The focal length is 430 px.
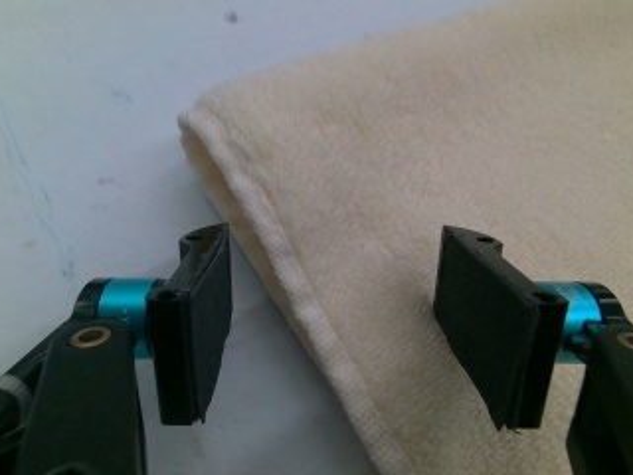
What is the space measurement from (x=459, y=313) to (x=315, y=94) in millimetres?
59

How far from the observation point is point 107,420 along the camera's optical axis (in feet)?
0.162

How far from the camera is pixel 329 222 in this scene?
0.094 m

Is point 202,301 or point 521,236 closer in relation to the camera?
point 202,301

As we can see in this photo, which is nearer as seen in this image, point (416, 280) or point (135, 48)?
point (416, 280)

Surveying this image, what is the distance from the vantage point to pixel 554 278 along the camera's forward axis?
10.6 cm

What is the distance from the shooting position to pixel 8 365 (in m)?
0.093

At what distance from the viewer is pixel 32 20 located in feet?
0.488

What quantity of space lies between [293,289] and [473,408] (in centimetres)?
4.4

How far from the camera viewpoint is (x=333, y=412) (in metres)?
0.101

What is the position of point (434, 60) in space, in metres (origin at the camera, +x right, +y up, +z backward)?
(0.035, 0.053, -0.131)

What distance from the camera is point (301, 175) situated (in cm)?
9.4

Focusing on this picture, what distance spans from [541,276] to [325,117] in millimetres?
64

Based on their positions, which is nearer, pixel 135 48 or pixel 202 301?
pixel 202 301

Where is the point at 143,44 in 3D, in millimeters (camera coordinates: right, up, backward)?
(-63, 70, -153)

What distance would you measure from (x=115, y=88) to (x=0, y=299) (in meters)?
0.077

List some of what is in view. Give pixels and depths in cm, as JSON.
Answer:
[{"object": "towel", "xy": [469, 149], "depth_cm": 12.5}]

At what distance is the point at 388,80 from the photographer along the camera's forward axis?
0.117 metres
